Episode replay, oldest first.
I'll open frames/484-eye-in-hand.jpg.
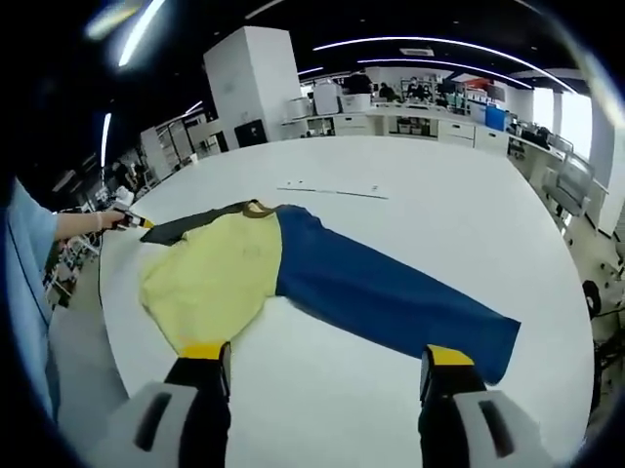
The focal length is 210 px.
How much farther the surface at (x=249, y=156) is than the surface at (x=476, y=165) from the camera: 445 mm.
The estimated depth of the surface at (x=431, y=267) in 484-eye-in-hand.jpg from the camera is 243 mm.
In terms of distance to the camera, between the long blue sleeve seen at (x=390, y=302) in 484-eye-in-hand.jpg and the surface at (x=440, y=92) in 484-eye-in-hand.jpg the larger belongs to the surface at (x=440, y=92) in 484-eye-in-hand.jpg.
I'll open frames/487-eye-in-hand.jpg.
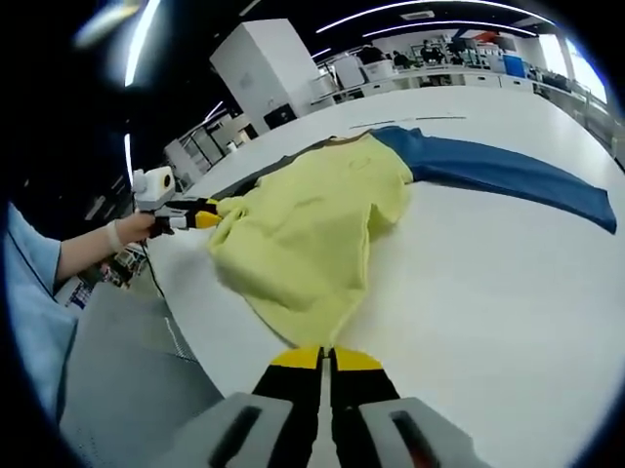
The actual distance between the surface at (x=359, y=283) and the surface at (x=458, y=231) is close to 94 mm.
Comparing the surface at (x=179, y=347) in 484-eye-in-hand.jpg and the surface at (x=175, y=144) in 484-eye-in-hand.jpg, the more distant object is the surface at (x=175, y=144) in 484-eye-in-hand.jpg.
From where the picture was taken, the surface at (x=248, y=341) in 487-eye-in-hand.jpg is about 168 mm away.
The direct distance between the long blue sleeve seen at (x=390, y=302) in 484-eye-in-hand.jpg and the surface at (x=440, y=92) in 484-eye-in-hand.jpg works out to 5833 mm.
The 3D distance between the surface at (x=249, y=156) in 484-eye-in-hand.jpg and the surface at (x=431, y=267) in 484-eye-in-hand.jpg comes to 989 mm.
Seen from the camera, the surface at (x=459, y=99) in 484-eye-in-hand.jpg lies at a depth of 3154 mm.
